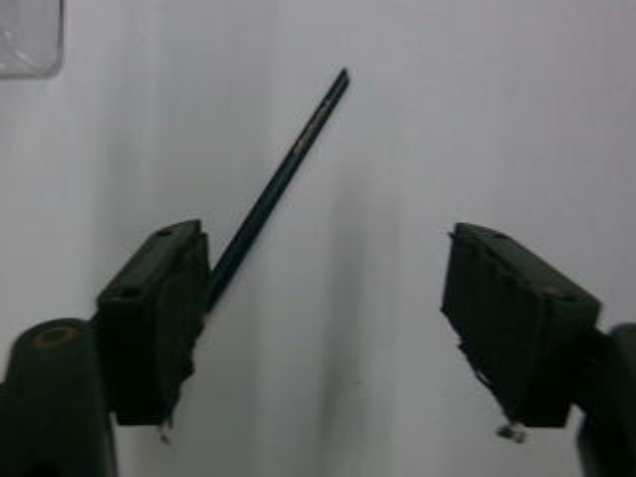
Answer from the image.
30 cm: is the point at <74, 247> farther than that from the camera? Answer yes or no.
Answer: No
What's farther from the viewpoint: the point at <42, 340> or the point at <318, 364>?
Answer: point at <318, 364>
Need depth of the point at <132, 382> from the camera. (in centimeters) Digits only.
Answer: 7.0
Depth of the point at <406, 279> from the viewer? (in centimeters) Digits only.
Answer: 16.8
